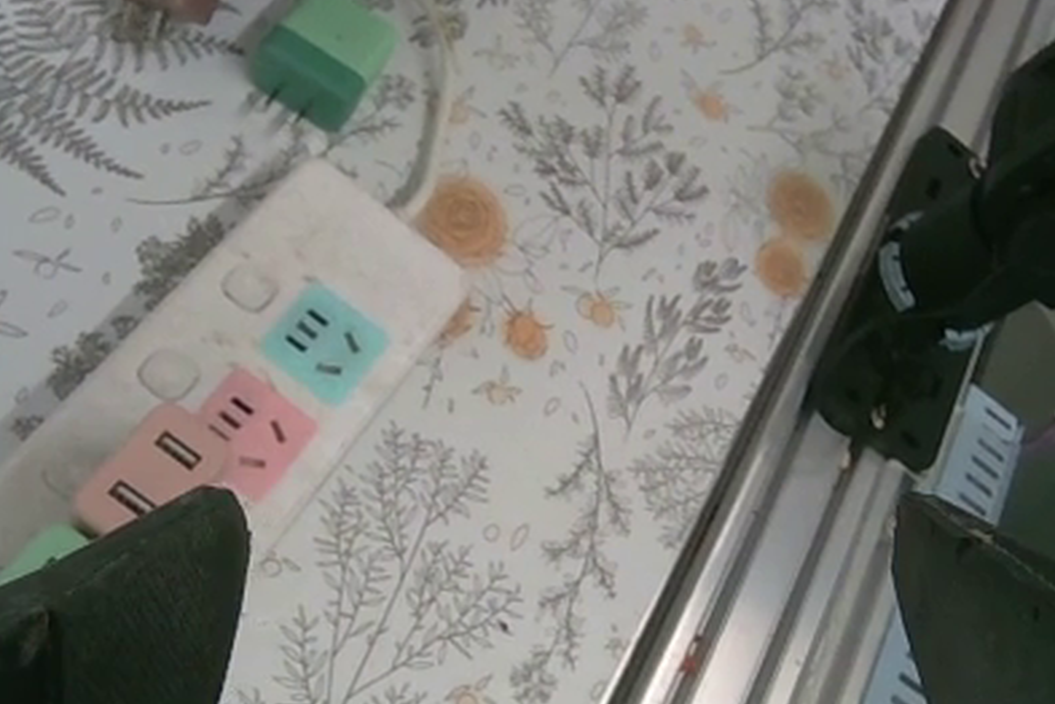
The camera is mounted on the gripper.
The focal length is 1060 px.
How much jaw opening does the teal plug at (326, 55) require? In centimetres, please. Return JSON.
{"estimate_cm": 4.1}

Tell me the distance from the viewpoint to the teal plug at (326, 55). In centimetres, please. Return JSON.
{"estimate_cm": 40.7}

Estimate the camera's range to the white power strip at (307, 315). In centimetres, please. Return JSON.
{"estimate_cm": 36.3}

